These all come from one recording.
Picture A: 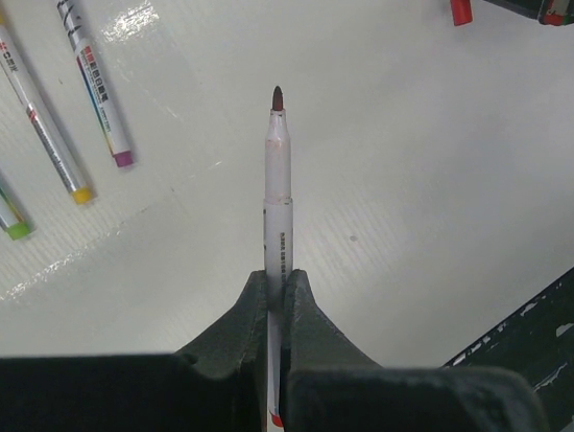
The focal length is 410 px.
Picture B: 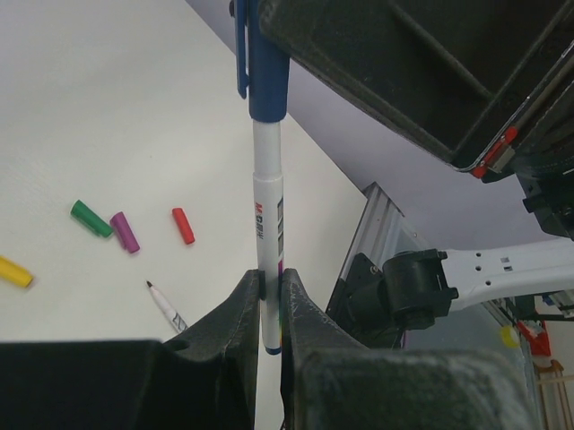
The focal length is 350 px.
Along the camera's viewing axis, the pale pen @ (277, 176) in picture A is 13.0 centimetres out.
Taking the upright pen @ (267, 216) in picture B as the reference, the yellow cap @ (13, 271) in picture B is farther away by 15.1 centimetres.
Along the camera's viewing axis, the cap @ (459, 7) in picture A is 24.1 centimetres out.
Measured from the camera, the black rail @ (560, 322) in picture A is 31.8 centimetres away.
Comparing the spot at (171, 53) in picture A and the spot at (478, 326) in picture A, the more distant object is the spot at (478, 326) in picture A.
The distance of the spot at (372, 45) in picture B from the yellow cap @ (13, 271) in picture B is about 30.8 centimetres.
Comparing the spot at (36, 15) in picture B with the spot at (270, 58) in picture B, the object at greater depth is the spot at (36, 15) in picture B.
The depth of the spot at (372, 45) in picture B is 9.4 centimetres.
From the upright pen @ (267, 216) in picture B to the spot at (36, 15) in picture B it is 44.7 centimetres.
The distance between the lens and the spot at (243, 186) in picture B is 48.1 centimetres.
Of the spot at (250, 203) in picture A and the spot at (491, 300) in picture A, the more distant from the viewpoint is the spot at (491, 300) in picture A.
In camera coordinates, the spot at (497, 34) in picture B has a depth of 10.6 centimetres.
